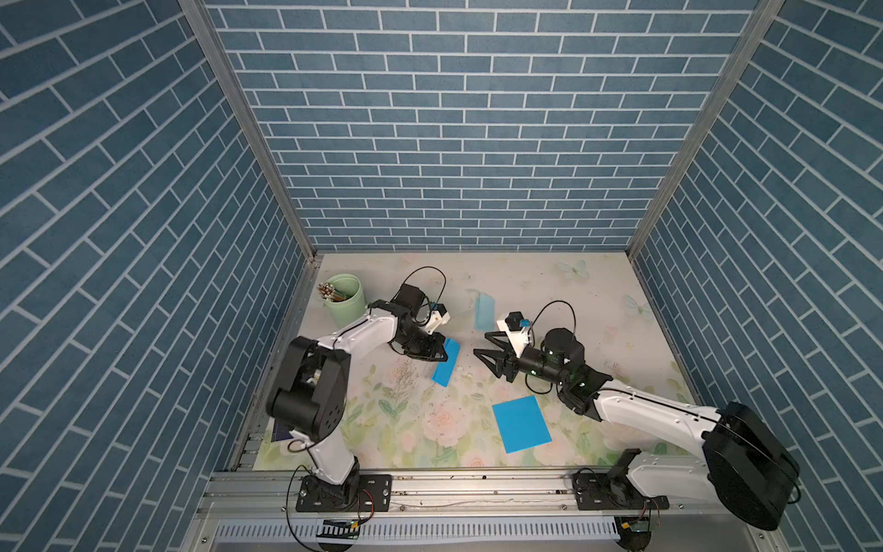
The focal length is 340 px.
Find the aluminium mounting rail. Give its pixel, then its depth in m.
(528, 491), 0.760 m
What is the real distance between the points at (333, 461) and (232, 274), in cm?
53.9
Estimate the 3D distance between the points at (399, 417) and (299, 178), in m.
0.763
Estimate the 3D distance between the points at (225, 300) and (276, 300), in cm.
23.7
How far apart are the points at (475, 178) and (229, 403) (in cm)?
89.0
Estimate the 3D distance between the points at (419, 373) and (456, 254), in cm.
49.1
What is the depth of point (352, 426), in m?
0.848
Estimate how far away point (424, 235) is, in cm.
121.5
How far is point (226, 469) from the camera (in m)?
0.823
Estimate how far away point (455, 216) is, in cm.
114.3
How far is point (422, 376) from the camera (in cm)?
93.2
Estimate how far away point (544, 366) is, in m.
0.682
